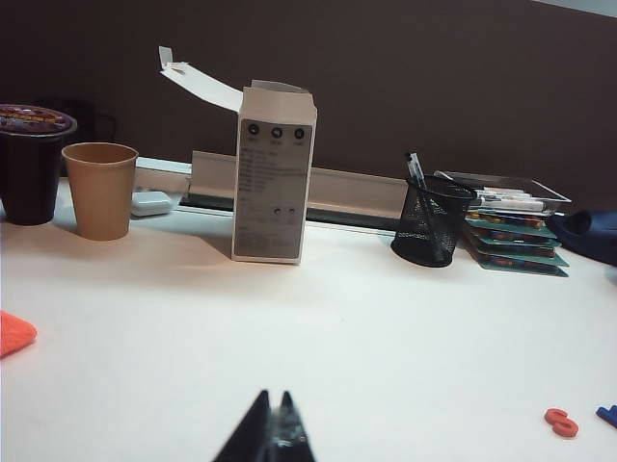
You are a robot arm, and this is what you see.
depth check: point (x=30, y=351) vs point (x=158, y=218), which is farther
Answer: Point (x=158, y=218).
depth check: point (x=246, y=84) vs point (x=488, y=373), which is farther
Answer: Point (x=246, y=84).
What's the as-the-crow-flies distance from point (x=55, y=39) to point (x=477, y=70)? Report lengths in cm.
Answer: 62.1 centimetres.
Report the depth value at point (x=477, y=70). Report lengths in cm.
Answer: 67.7 centimetres.
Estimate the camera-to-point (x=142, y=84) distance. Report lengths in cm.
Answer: 65.5 centimetres.
